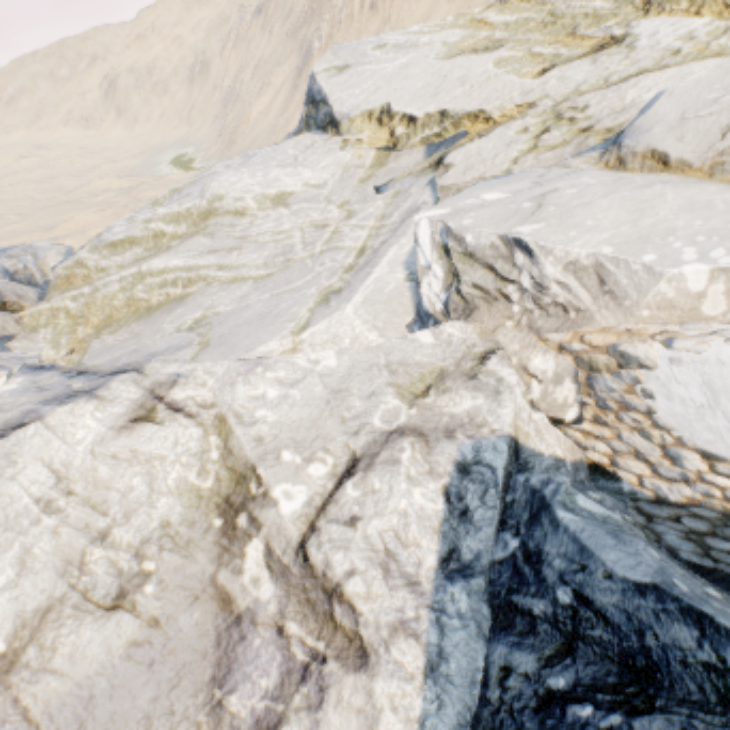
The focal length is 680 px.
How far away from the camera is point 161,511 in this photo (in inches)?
261

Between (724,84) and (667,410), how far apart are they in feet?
15.8

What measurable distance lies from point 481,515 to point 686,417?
210 centimetres

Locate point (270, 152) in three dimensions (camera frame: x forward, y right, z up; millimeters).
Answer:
(16409, -2194, 5154)

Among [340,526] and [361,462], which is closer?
[340,526]

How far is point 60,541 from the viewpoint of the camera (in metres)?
6.62

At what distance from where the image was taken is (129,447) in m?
6.77

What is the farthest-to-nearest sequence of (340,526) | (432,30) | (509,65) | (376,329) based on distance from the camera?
(432,30) > (509,65) > (376,329) > (340,526)

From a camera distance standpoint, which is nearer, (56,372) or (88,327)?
(56,372)

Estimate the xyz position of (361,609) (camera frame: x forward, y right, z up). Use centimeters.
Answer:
(556, 2, -184)

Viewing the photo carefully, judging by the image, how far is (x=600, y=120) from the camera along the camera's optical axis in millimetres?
10595

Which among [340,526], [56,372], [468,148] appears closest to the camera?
[340,526]

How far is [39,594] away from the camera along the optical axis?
649 cm

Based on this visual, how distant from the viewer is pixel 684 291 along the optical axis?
239 inches

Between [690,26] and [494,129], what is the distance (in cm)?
397

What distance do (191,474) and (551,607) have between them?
134 inches

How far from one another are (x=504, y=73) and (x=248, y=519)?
10115mm

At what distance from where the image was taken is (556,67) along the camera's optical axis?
12.0m

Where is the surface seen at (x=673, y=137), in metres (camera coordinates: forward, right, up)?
(8.09, 3.99, 2.94)

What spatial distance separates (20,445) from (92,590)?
1.49 m

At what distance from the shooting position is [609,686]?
15.4 ft

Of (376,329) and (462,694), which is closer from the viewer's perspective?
(462,694)

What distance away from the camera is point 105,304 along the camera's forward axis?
49.8ft
